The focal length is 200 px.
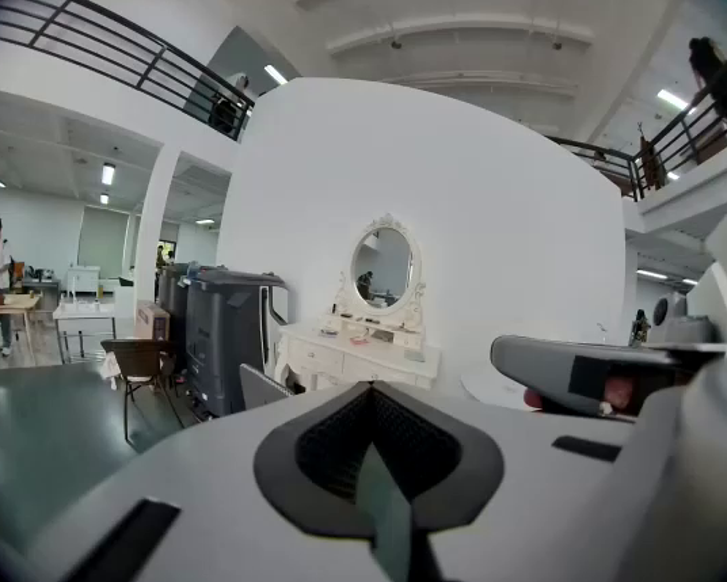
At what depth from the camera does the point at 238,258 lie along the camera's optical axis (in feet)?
6.844

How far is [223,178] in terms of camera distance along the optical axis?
2.392 meters

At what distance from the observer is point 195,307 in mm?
1111

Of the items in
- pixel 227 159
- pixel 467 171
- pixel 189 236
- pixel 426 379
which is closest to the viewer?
pixel 426 379

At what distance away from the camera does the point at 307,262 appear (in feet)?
5.505

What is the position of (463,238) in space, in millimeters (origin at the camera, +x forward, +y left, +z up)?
(1205, -639, 339)

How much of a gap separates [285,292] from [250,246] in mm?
881

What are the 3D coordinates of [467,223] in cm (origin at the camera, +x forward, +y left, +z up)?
(119.4, -67.0, 43.8)

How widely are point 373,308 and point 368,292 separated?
0.425ft

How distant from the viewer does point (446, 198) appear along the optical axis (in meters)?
1.238

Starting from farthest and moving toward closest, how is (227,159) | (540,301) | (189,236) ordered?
(189,236), (227,159), (540,301)

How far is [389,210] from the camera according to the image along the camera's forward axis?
4.565 ft

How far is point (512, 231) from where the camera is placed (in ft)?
3.563

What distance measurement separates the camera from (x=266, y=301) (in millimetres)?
1341

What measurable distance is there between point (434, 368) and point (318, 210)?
1.462m

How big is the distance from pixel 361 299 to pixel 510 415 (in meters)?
1.425

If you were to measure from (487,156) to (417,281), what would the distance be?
3.354 ft

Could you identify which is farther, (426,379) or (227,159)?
(227,159)

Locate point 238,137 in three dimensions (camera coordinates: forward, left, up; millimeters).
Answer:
(2263, 1829, 2198)

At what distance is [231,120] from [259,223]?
2007 millimetres

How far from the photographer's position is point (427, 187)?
1.285 metres

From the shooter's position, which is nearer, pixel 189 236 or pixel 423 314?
pixel 423 314
